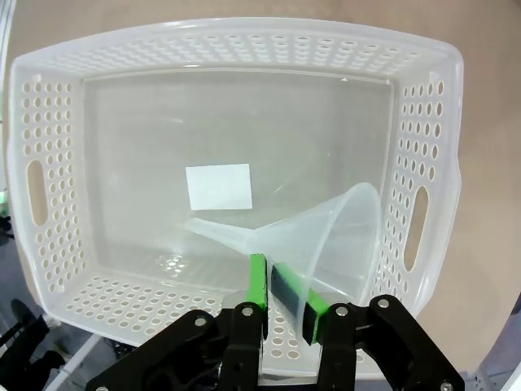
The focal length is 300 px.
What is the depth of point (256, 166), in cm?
22.1
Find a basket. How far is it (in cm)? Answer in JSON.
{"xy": [322, 107], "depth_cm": 20.3}
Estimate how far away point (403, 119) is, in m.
0.188
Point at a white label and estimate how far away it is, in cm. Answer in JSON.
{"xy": [216, 186], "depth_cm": 22.8}
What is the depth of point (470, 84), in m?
0.182
